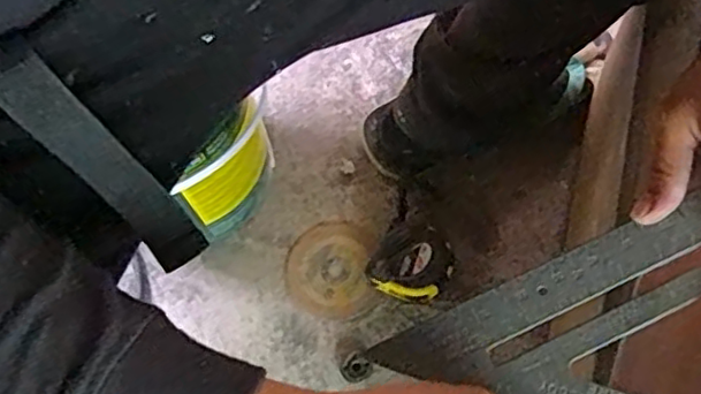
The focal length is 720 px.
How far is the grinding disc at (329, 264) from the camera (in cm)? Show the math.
Edge pixels: (329, 220), (329, 319)
Physical size: about 9.6 cm
Size in the image = 319 - 220 = 99 px
Depth = focal length * physical size / size in the image = 720 * 9.6 / 99 = 69.8 cm
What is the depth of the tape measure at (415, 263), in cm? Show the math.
Edge pixels: (367, 266), (454, 266)
Physical size: about 8.2 cm
Size in the image = 454 - 367 = 87 px
Depth = focal length * physical size / size in the image = 720 * 8.2 / 87 = 67.9 cm
